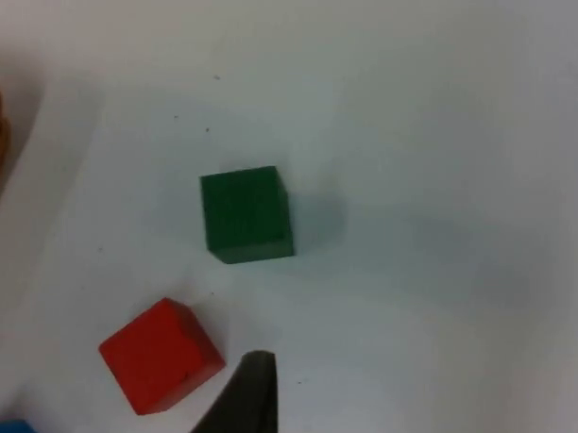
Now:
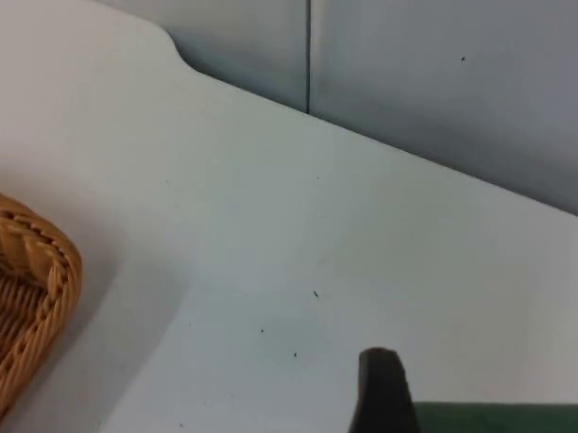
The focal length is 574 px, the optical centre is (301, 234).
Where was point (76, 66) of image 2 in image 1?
out of view
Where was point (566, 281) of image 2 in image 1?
[454, 12]
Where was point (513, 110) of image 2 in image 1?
out of view
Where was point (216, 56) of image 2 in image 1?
out of view
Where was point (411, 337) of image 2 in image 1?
[317, 91]
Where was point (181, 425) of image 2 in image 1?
[128, 200]
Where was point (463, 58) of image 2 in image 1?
out of view
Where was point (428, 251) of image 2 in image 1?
[325, 13]
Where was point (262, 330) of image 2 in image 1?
[184, 112]
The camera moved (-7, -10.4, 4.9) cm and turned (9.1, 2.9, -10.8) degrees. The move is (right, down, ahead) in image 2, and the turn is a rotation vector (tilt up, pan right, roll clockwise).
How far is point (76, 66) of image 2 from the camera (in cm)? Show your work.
Match in image 1: out of view, so can't triangulate
Depth ~ 47.4 cm
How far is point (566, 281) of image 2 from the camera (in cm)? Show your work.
Match in image 1: (454, 12)
Lens distortion: small
With the camera's turn undone = (454, 12) rotated by (-9.1, -2.9, 10.8) degrees = (446, 141)
Disparity in y = 141 - 281 = -140 px
Pixels from centre = 141 - 234 = -93 px
Depth = (focal length * move down - pixels from centre * move ahead) / disparity = (574 * (-10.4) - (-93) * 4.9) / (-140) = (-5969.6 - (-455.7)) / (-140) = -5513.9 / (-140) = 39.4 cm
